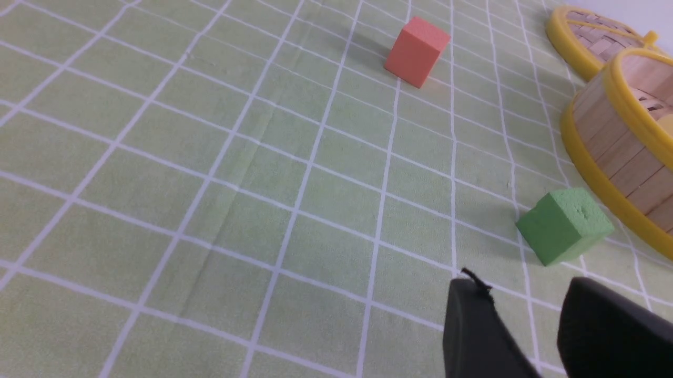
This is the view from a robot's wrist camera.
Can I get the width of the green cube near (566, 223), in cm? 4.9cm
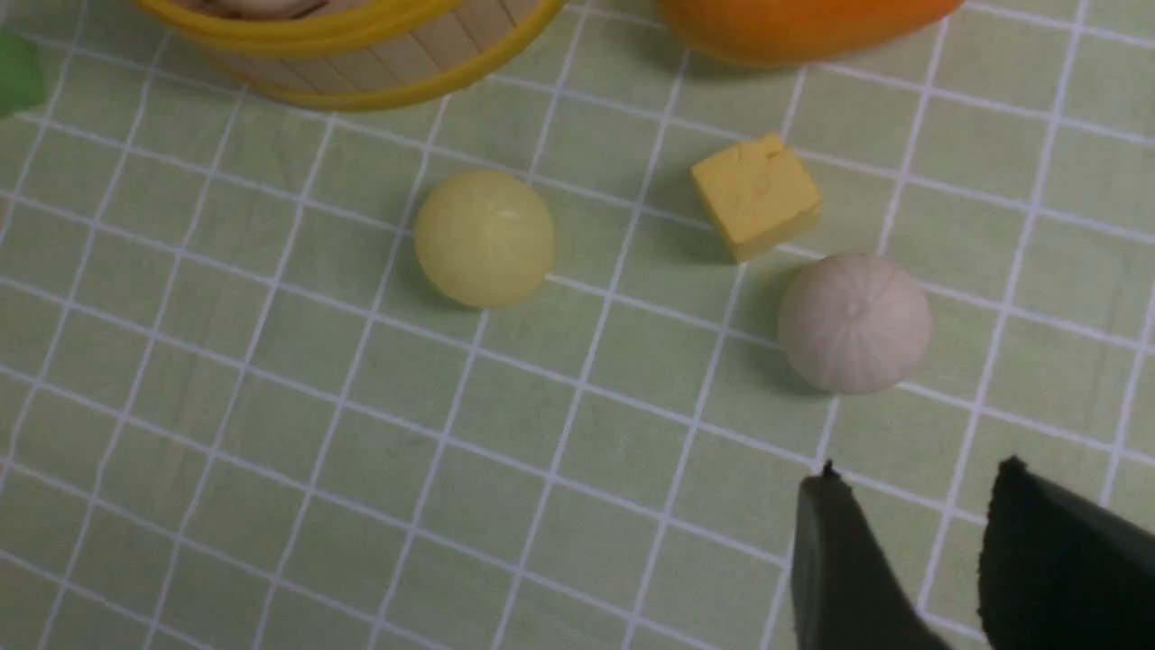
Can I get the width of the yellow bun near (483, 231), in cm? 5.5cm
